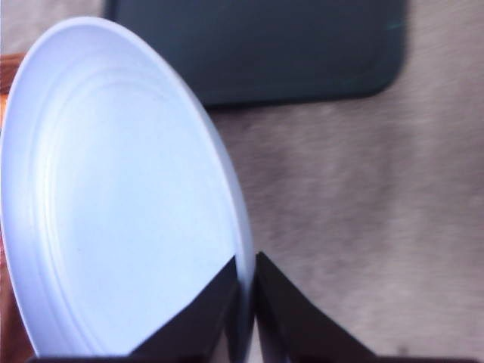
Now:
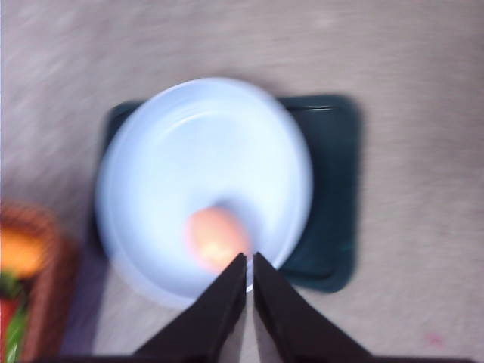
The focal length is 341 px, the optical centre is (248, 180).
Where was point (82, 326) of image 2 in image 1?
hidden
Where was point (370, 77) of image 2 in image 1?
out of view
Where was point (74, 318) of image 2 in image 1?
hidden
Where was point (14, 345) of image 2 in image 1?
hidden
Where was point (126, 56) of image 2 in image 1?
out of view
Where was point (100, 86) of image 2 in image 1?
out of view
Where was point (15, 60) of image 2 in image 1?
out of view
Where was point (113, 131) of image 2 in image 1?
out of view
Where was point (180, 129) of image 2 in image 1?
out of view
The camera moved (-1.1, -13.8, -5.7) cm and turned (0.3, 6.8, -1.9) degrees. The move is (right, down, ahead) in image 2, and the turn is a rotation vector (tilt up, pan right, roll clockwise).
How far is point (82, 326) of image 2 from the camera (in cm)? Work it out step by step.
Match in image 1: hidden, so can't triangulate
Estimated depth ≈ 35.4 cm
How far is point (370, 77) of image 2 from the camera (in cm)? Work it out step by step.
Match in image 1: out of view, so can't triangulate
Estimated depth ≈ 28.9 cm
